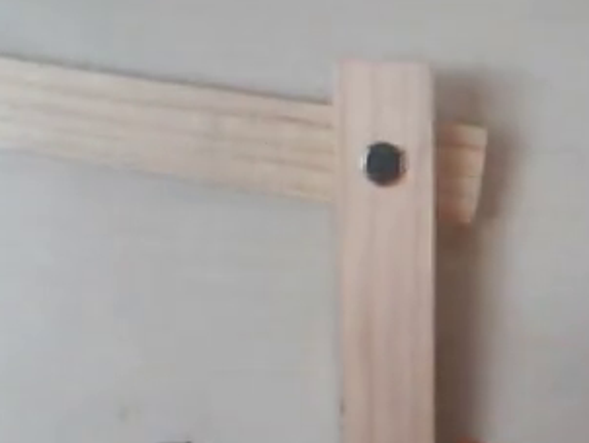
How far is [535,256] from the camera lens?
0.17m

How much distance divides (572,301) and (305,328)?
0.05m

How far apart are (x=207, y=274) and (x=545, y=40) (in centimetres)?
7.6

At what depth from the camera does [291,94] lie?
0.18m

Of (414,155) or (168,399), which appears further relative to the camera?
(168,399)

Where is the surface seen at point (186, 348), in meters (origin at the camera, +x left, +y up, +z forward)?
(0.021, -0.025, 0.186)

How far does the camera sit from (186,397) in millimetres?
187

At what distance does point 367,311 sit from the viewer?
0.16 metres

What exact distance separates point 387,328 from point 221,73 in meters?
0.06

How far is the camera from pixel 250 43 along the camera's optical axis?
7.13 inches

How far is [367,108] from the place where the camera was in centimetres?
15.7

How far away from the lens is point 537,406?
0.18 metres

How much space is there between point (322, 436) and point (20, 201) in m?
0.07

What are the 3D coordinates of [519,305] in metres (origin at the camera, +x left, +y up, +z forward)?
(-0.042, -0.015, 0.175)

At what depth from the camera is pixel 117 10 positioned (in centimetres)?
18.5

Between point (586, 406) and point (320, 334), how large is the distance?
2.00 inches

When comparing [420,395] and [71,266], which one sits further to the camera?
[71,266]

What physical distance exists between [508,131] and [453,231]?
21 millimetres

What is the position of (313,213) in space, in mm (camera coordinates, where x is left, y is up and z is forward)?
(-4, 1, 181)

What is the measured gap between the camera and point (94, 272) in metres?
0.19

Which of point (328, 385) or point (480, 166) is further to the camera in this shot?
point (328, 385)
